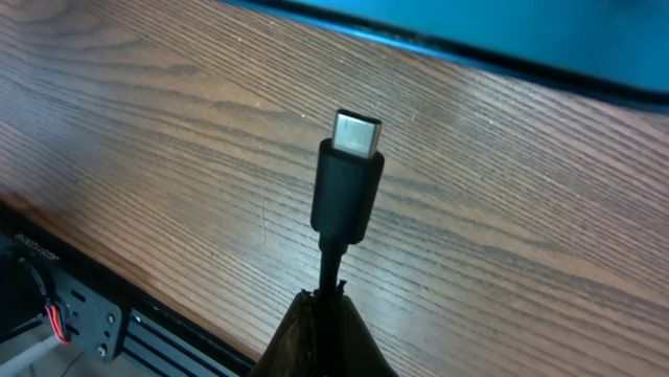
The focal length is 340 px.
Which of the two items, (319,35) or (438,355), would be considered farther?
(438,355)

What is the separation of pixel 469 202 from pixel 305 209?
107 millimetres

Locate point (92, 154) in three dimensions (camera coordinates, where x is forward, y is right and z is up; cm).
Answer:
(27.9, -19.8, 2.7)

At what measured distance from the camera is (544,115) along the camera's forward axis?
0.182 m

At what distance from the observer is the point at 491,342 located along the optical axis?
0.734 feet

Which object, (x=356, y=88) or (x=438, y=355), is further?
(x=438, y=355)

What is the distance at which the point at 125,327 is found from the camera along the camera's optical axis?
29.1 centimetres

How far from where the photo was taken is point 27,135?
29.4cm

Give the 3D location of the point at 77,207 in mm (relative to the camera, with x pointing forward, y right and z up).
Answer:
(299, -226, -19)

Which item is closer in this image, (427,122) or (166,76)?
(427,122)

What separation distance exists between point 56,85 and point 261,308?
0.244 meters

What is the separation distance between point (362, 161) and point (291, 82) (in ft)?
0.501

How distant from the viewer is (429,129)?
200 millimetres

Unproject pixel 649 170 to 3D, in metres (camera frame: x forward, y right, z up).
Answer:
(0.175, 0.166, 0.009)

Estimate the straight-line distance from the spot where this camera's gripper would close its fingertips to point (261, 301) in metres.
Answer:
0.190

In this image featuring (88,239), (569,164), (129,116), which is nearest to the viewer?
(569,164)

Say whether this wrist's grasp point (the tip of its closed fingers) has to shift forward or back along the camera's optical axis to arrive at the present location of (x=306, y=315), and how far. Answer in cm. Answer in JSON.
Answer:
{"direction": "back", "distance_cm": 1.7}

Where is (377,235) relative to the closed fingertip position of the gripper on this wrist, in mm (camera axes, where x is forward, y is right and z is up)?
(132, 31, 3)

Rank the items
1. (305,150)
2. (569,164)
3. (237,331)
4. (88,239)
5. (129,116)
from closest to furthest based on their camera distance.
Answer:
(569,164)
(305,150)
(129,116)
(237,331)
(88,239)

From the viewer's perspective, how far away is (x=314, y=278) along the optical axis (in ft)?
0.818

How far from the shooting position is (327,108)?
214 millimetres

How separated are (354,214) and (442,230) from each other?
145 mm

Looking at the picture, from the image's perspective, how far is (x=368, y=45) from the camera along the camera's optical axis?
0.648ft

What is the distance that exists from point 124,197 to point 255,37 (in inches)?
6.87

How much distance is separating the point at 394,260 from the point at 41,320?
31.9 cm

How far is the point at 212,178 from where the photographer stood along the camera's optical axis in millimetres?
252

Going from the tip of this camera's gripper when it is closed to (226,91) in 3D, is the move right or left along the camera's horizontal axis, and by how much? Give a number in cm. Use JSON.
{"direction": "left", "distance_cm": 7.1}
